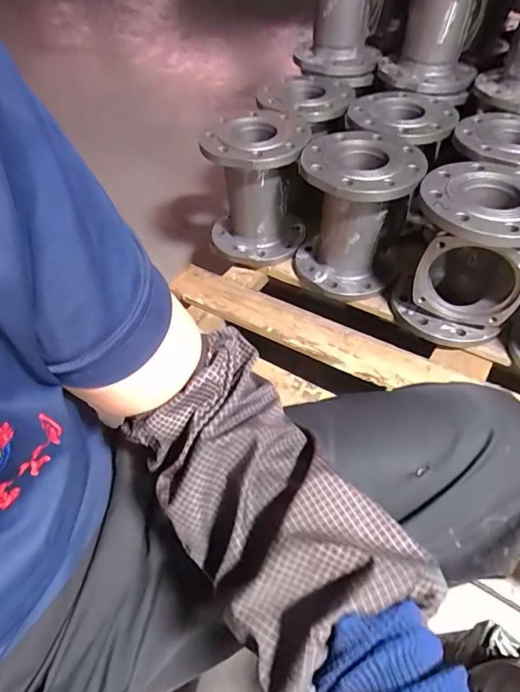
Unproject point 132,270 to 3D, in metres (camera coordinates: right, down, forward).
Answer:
(-0.065, -0.039, 0.218)

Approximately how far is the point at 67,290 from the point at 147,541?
223 millimetres

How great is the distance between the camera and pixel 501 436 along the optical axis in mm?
305

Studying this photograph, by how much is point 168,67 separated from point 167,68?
21 mm

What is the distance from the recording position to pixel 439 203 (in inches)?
23.13

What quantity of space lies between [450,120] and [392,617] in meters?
0.794

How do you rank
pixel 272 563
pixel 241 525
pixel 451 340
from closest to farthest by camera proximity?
pixel 272 563 < pixel 241 525 < pixel 451 340

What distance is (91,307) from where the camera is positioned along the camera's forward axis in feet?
0.663

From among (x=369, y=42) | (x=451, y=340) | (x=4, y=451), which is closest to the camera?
(x=4, y=451)

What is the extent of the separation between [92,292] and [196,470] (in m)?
0.116

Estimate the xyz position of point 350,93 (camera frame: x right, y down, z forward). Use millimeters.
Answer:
(166, -462, 778)

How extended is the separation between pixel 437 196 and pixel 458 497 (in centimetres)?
43.9

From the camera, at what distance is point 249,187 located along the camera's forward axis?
0.756 metres

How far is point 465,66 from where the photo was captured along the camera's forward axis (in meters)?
0.820

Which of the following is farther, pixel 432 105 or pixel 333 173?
pixel 432 105

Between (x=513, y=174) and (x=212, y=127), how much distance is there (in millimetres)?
485

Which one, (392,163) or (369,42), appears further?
(369,42)

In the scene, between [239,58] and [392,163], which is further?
[239,58]

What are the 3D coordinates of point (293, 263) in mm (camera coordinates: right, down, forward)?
(66, -160, 828)

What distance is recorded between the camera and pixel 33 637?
0.270 metres

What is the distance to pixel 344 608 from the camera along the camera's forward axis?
174 mm

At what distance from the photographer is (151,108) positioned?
5.619 ft

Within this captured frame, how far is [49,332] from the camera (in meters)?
0.194
